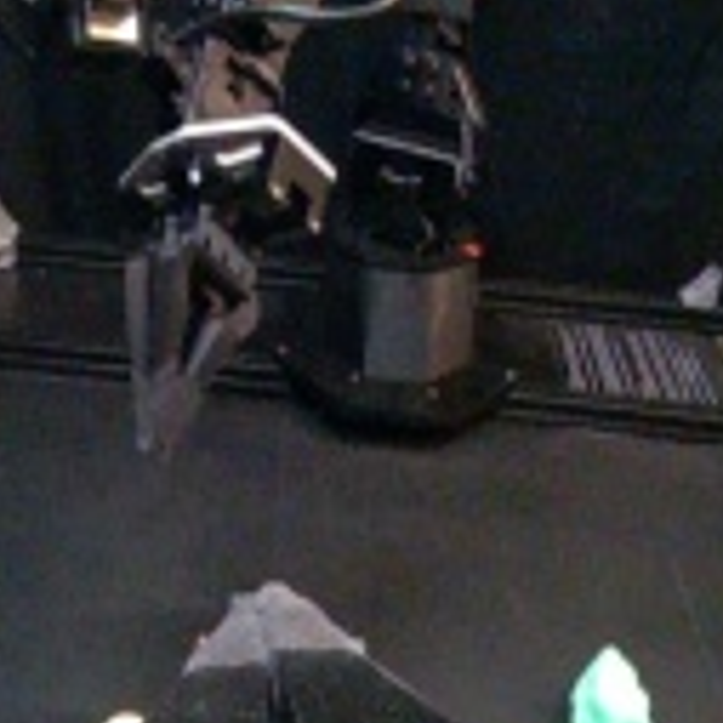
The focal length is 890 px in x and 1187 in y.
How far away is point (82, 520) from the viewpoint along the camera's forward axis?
66.5 cm

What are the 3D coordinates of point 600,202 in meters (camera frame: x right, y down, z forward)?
(0.264, -0.132, 1.068)

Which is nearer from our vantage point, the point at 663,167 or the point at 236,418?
the point at 236,418

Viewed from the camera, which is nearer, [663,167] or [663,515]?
[663,515]

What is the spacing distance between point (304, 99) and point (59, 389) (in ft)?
1.333

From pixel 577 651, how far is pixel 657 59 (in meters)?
0.585

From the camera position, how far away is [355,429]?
79.2cm

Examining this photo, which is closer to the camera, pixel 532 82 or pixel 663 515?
pixel 663 515

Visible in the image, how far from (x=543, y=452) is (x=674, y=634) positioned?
0.185 meters

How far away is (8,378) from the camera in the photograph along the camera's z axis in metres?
0.834

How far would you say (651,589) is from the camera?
2.178 feet

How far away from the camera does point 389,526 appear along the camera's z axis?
69.9 cm

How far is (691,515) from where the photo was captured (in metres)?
0.735

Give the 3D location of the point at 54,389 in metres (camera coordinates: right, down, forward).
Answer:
(-0.293, 0.019, 0.820)

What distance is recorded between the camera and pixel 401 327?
80.0 cm

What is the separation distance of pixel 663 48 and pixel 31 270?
72.7cm

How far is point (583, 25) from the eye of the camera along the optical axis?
1.015m

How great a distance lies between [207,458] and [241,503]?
0.061 m

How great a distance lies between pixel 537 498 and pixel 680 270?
0.442 m

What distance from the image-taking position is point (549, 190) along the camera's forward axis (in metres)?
1.066

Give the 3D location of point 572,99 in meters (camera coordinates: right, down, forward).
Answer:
(0.225, -0.212, 1.036)
